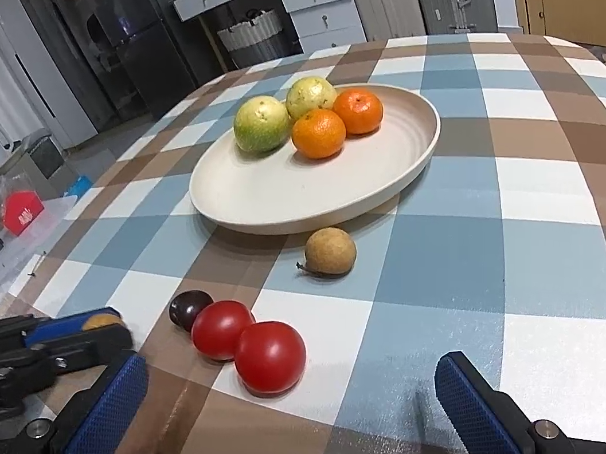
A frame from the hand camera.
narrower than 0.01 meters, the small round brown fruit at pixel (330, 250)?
no
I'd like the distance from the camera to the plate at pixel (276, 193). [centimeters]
28.4 centimeters
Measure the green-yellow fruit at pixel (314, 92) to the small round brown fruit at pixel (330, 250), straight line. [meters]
0.184 meters
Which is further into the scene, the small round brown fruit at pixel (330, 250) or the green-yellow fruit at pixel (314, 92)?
the green-yellow fruit
